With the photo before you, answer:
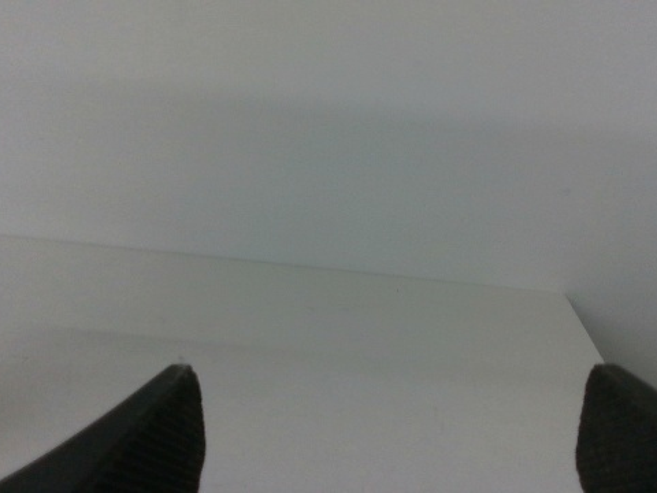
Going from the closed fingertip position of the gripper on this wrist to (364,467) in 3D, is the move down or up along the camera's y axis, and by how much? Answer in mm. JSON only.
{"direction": "down", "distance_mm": 105}

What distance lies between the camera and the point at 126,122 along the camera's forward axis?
24.34 inches

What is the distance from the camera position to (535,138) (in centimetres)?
59.4

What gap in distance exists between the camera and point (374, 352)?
50.6cm

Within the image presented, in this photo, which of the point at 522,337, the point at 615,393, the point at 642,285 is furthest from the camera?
the point at 642,285

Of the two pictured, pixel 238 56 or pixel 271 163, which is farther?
pixel 271 163

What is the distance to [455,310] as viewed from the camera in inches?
23.03

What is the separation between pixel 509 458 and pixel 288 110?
37.1 centimetres

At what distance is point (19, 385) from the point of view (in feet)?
1.392

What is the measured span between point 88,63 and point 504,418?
19.16 inches

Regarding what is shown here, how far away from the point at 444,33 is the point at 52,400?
0.435m

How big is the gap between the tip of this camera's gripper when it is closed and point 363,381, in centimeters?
35.6

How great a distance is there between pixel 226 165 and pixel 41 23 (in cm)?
20.8

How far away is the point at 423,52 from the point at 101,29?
298 mm

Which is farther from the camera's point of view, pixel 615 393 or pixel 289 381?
pixel 289 381

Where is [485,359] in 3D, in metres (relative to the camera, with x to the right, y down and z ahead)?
(0.131, 0.095, 0.513)

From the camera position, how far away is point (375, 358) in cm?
49.8

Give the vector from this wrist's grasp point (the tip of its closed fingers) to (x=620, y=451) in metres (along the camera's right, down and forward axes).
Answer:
(0.036, 0.002, -0.018)

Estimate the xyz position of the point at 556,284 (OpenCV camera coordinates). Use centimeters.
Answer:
(24.3, 4.0, 65.2)

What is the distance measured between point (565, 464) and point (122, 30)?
52.1 centimetres

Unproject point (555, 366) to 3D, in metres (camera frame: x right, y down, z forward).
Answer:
(0.191, 0.101, 0.516)

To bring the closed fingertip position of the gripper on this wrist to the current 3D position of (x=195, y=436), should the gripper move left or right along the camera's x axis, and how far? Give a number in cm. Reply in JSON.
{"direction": "left", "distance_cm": 3.6}

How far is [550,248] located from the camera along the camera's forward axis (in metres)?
0.637

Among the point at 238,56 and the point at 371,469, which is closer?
the point at 371,469

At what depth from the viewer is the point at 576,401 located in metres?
0.473

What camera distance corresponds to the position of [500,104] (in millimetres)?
583

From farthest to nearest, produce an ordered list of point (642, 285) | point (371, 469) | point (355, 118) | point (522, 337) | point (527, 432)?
point (642, 285) > point (355, 118) > point (522, 337) > point (527, 432) > point (371, 469)
